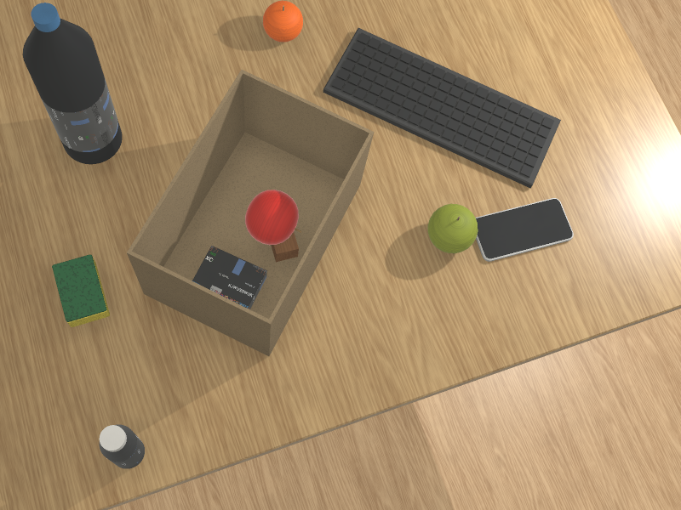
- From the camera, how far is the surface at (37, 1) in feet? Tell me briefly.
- From the lens, the surface at (37, 1) is about 4.5 ft away.
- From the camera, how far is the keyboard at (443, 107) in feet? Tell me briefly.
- From the lens, the keyboard at (443, 107) is about 4.4 ft away.
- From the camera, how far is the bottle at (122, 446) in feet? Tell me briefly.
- From the lens, the bottle at (122, 446) is about 3.4 ft away.
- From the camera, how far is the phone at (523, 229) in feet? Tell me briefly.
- From the lens, the phone at (523, 229) is about 4.3 ft away.
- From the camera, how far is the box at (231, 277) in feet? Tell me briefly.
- From the lens, the box at (231, 277) is about 4.0 ft away.
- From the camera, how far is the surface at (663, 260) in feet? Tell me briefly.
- From the lens, the surface at (663, 260) is about 4.3 ft away.
